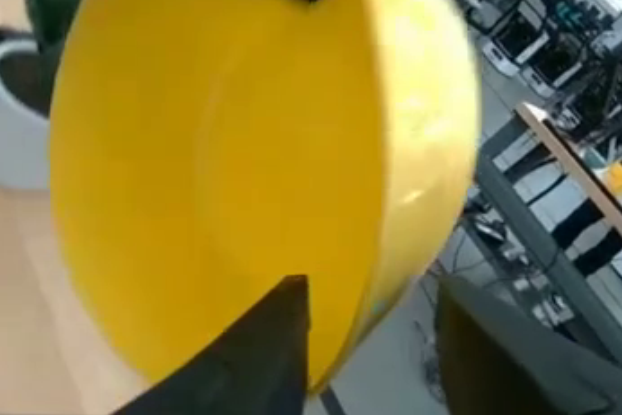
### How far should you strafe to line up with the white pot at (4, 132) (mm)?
left by 219 millimetres

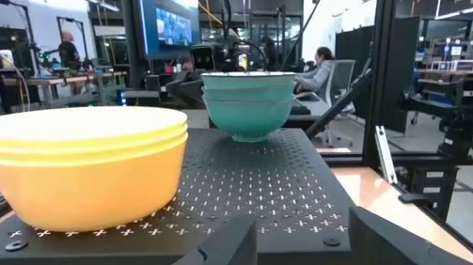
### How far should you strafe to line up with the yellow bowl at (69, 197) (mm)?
left by 121 millimetres

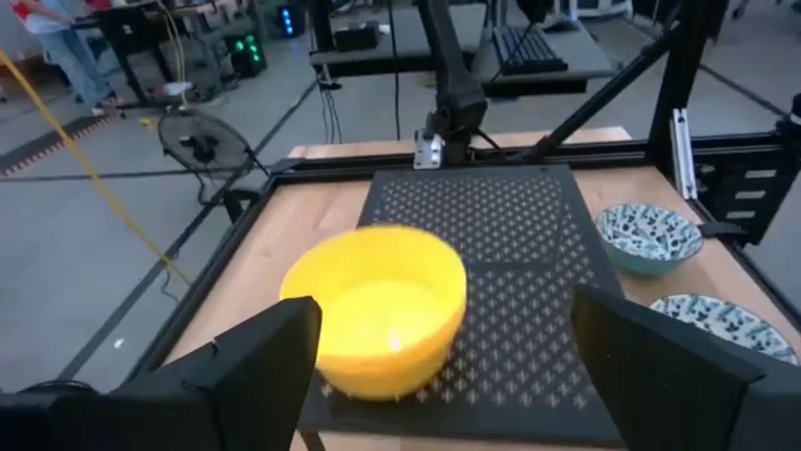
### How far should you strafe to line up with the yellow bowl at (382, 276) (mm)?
left by 27 millimetres

